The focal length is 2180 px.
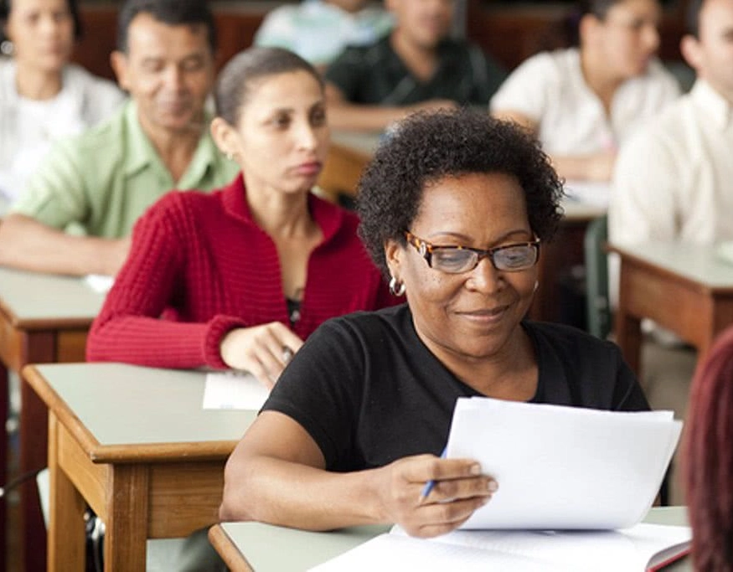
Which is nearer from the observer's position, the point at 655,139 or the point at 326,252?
the point at 326,252

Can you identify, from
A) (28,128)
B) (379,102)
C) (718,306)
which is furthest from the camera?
(379,102)

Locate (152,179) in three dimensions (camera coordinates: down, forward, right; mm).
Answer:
(-246, 5057, -496)

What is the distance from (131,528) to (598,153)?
4.52 metres

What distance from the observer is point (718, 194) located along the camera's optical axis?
5.72m

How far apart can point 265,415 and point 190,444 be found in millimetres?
376

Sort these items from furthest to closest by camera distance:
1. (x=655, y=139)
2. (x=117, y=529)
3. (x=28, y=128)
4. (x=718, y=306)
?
(x=28, y=128), (x=655, y=139), (x=718, y=306), (x=117, y=529)

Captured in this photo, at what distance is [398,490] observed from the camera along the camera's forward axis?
222cm

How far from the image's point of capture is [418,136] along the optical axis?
273 cm

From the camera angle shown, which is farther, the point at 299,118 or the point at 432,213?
the point at 299,118

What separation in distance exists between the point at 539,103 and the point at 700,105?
1582mm

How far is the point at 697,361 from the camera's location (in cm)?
525

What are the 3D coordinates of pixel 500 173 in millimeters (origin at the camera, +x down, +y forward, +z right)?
(-136, 2656, 163)

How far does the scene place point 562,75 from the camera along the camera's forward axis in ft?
24.1

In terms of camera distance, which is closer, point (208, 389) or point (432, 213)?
point (432, 213)

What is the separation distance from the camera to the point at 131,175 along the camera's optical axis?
198 inches

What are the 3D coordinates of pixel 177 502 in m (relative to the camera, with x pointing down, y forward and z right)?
(0.30, 3.00, -0.26)

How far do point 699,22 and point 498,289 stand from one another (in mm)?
3608

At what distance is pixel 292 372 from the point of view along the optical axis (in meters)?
2.67

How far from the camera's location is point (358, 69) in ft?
28.5

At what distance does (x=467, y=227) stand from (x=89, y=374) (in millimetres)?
1070

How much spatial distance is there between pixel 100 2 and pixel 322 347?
8.77 meters

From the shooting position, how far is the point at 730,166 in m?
5.76
